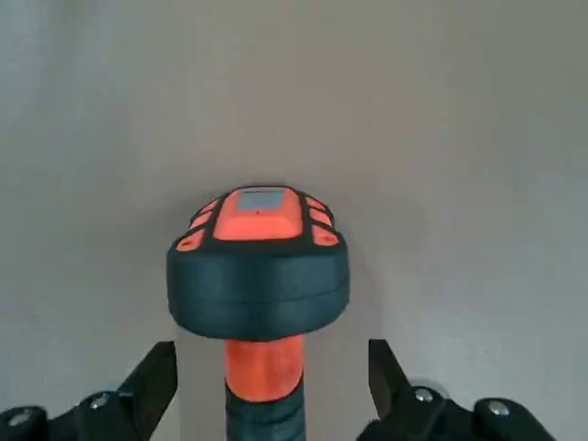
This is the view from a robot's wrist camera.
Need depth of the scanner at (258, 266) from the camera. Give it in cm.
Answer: 11.4 cm
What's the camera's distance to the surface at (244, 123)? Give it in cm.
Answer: 20.3 cm
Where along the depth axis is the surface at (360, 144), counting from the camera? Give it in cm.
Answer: 20.4 cm
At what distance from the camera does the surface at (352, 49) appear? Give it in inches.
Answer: 8.2 in
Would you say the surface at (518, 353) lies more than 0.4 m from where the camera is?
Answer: no
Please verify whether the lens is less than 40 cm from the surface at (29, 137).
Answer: yes
